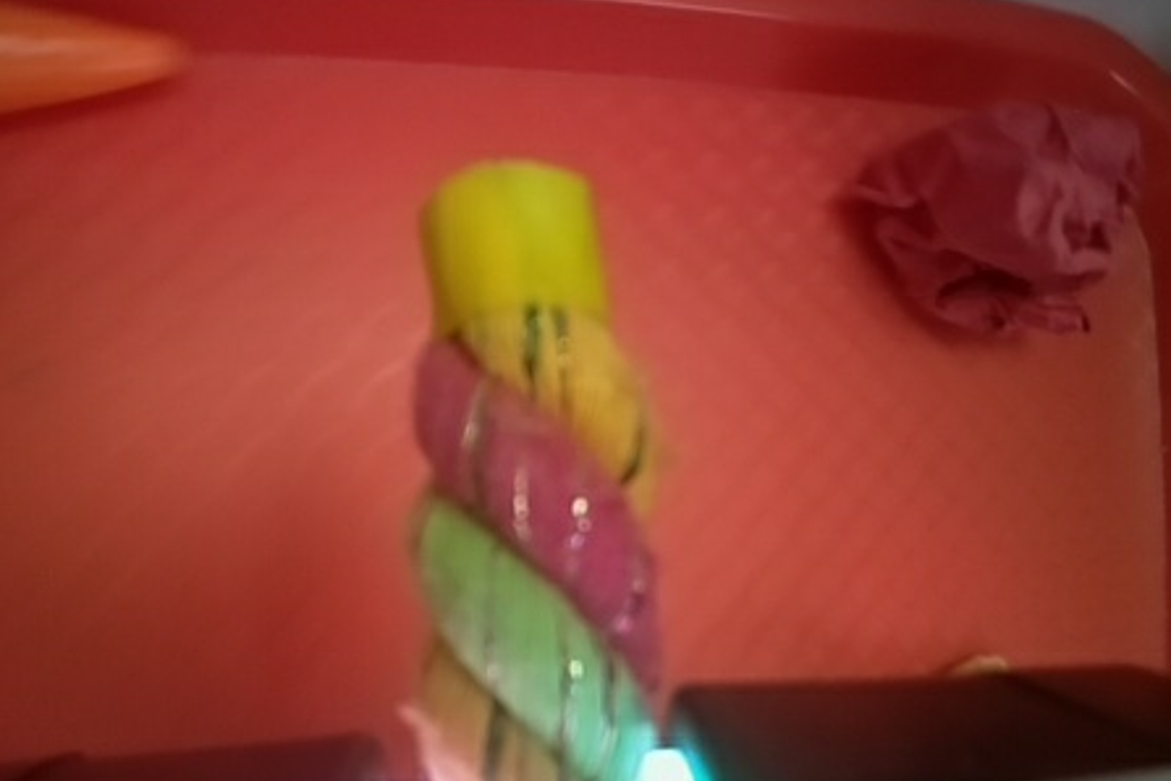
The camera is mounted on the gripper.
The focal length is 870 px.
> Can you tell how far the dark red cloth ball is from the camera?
144 millimeters
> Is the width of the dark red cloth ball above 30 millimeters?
yes
